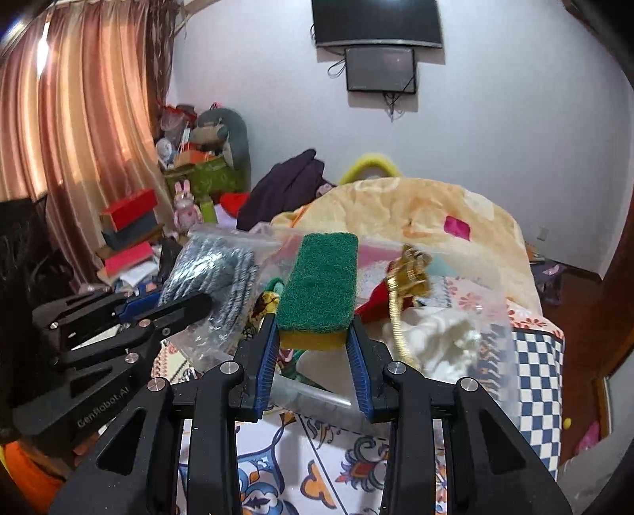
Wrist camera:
1. What depth does the camera see the green-and-yellow sponge at in cm? Digits only.
10.9
2. How wide do my fingers need to spread to hold the green-and-yellow sponge in cm? Digits only.
3.5
